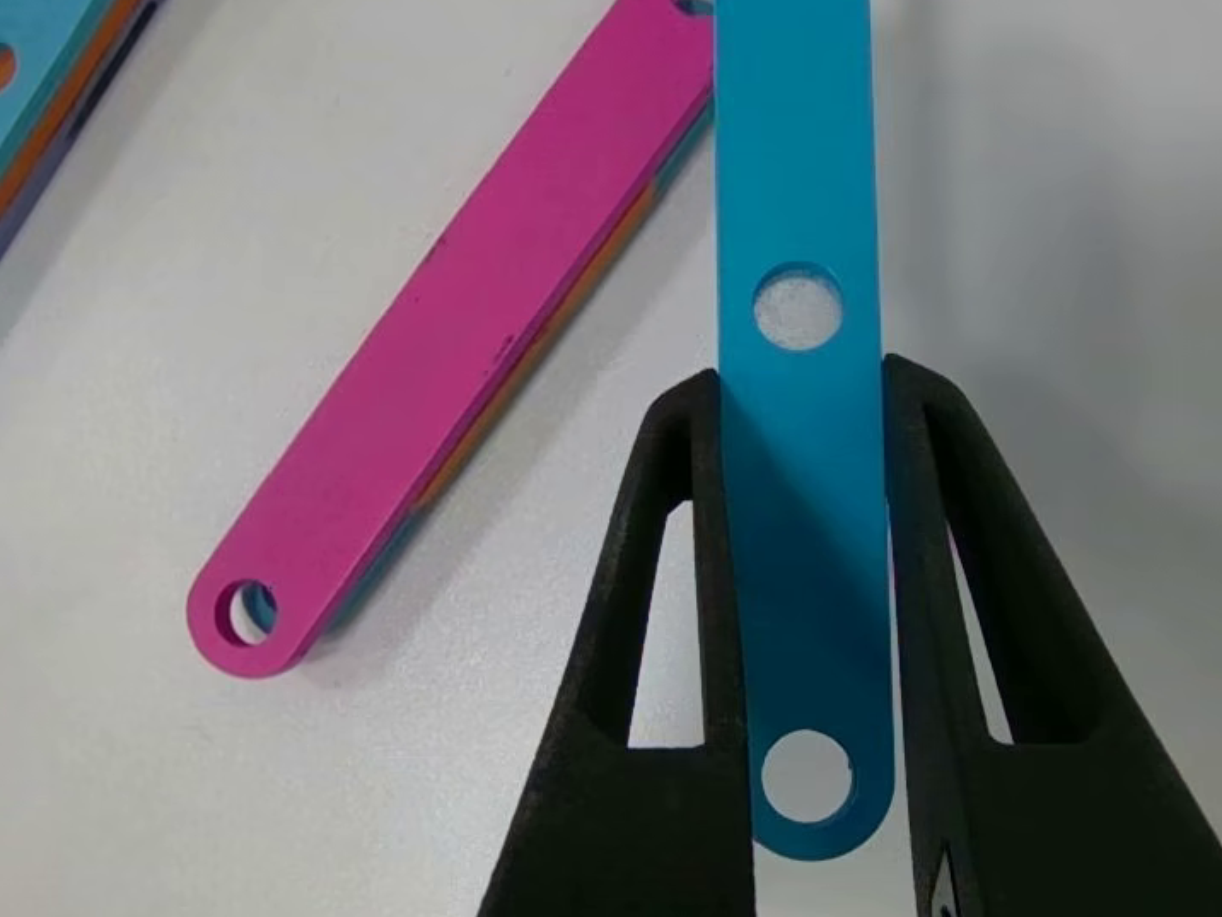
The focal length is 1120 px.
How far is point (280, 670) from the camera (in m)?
0.16
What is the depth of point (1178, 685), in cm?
14.9
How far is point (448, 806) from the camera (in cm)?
16.1
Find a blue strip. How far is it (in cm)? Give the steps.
Pixel: (799, 337)
Opposite edges: (718, 344), (879, 339)
Size in the image = sqrt((879 - 718)^2 + (344 - 339)^2) = 161 px
Real size: about 1.8 cm
Depth = focal length * real size / size in the image = 1120 * 1.8 / 161 = 12.5 cm
